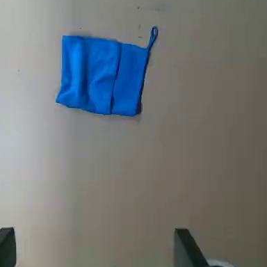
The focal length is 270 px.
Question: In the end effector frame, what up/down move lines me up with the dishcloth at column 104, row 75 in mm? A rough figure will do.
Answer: up: 133 mm

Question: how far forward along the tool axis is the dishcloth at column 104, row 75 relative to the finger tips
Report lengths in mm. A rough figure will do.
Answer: about 414 mm

